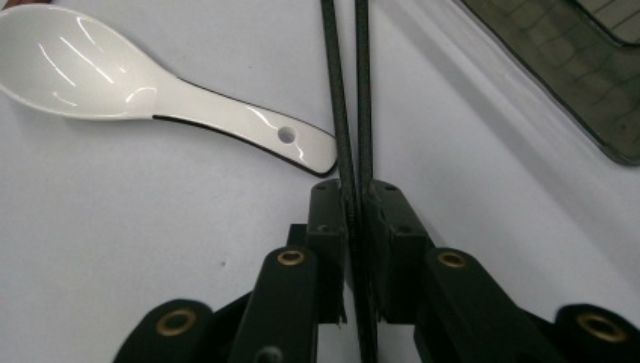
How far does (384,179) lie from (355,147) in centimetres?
1.7

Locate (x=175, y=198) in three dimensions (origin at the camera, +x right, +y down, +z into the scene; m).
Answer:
(-0.054, 0.006, 0.124)

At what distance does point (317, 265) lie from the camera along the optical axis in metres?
0.07

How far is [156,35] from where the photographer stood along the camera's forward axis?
14.6 cm

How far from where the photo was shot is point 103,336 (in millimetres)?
110

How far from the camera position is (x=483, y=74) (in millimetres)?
137

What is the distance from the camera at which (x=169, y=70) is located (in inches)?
5.51

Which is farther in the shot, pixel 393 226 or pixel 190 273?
pixel 190 273

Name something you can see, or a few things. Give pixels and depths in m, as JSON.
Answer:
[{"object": "black chopsticks", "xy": [341, 97], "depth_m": 0.132}]

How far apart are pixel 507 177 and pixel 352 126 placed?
0.06 meters

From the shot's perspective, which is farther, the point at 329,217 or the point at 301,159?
the point at 301,159

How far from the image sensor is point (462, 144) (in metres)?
0.13

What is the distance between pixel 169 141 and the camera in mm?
131

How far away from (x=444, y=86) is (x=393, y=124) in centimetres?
2.8

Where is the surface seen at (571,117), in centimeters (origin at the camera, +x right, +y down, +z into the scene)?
(10.1, -2.6, 13.0)

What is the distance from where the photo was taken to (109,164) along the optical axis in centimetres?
12.8

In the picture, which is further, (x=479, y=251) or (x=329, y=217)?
(x=479, y=251)

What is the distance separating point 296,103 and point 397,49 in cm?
5.1
